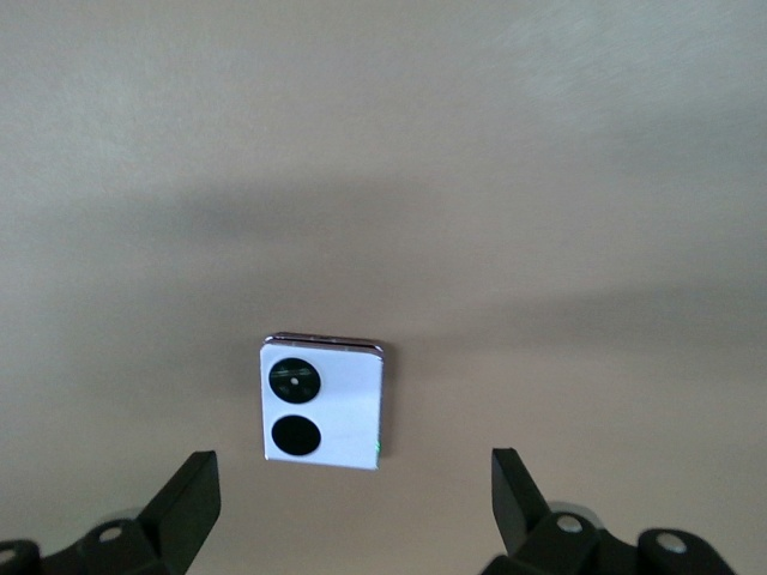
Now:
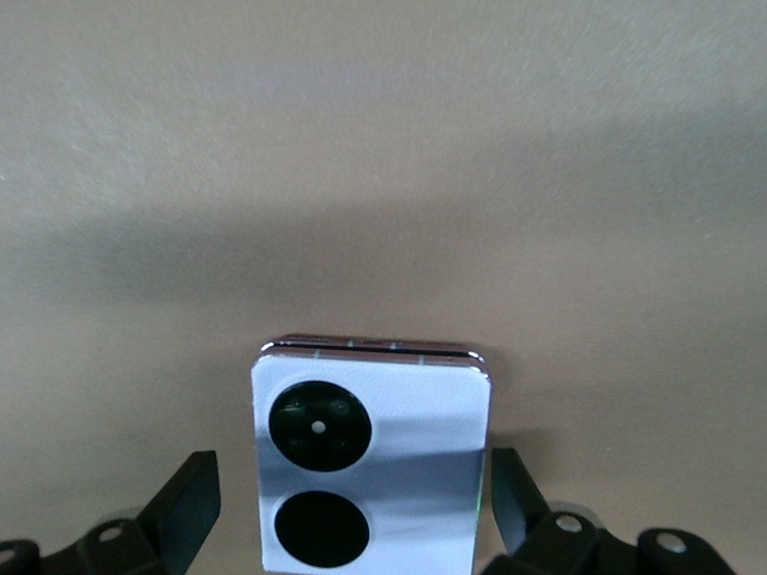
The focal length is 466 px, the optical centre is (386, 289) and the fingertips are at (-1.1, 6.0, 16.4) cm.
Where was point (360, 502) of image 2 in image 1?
[316, 421]
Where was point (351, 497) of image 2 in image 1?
[312, 419]
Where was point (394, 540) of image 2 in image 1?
[334, 442]
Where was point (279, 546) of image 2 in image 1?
[274, 445]
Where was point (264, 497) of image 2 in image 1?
[265, 418]
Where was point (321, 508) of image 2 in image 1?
[296, 424]
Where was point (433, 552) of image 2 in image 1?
[353, 449]
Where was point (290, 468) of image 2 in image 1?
[280, 403]
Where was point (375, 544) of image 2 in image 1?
[324, 443]
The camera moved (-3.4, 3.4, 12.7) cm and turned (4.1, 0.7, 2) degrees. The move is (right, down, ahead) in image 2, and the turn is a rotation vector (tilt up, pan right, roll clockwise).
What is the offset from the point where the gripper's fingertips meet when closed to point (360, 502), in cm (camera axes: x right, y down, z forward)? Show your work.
Match in image 1: (316, 421)
Lens distortion: small
Without the rotation = (316, 421) rotated by (-4.1, -0.7, -2) degrees = (314, 461)
Parallax in x = 314 - 360 = -46 px
Pixels from centre = 314 - 386 = -72 px
Depth = (focal length · move right - pixels from centre · move ahead) / parallax = (466 · (-3.4) - (-72) · 12.7) / (-46) = (-1584.4 - (-914.4)) / (-46) = -670 / (-46) = 14.6 cm
Right of the camera = (x - centre x) · depth / focal length = (360 - 386) · 14.6 / 466 = -0.8 cm
Down from the camera = (y - centre y) · depth / focal length = (502 - 289) · 14.6 / 466 = 6.7 cm
Offset = (right, down, depth) - fingertips = (-0.8, 6.7, 14.6) - (-1.1, 6.0, 16.4) = (0.3, 0.7, -1.8) cm
Between the fingers? yes
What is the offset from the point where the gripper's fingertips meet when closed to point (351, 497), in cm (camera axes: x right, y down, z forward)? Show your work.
Match in image 1: (312, 419)
Lens distortion: small
Without the rotation = (312, 419) rotated by (-4.1, -0.7, -2) degrees = (310, 459)
Parallax in x = 310 - 351 = -41 px
Pixels from centre = 310 - 386 = -76 px
Depth = (focal length · move right - pixels from centre · move ahead) / parallax = (466 · (-3.4) - (-76) · 12.7) / (-41) = (-1584.4 - (-965.2)) / (-41) = -619.2 / (-41) = 15.1 cm
Right of the camera = (x - centre x) · depth / focal length = (351 - 386) · 15.1 / 466 = -1.1 cm
Down from the camera = (y - centre y) · depth / focal length = (497 - 289) · 15.1 / 466 = 6.7 cm
Offset = (right, down, depth) - fingertips = (-1.1, 6.7, 15.1) - (-1.1, 6.0, 16.4) = (0.0, 0.7, -1.3) cm
Between the fingers? yes
